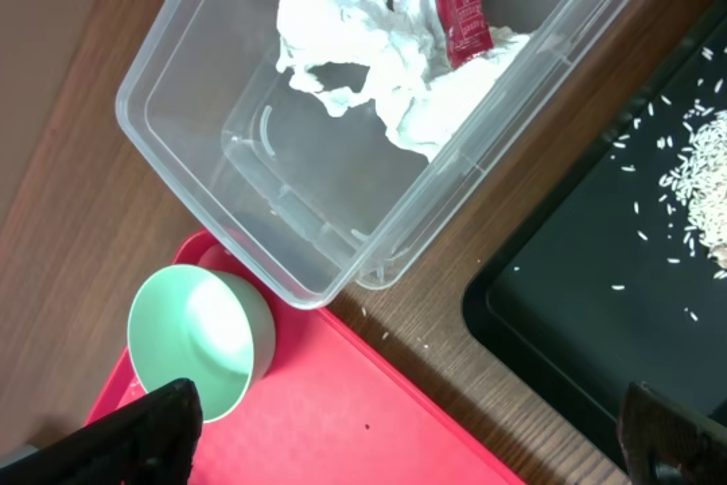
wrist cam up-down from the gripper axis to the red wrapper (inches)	3 up
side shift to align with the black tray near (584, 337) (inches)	4 to the right
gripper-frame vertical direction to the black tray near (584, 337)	down
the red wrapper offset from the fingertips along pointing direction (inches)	8
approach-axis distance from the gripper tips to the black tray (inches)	6
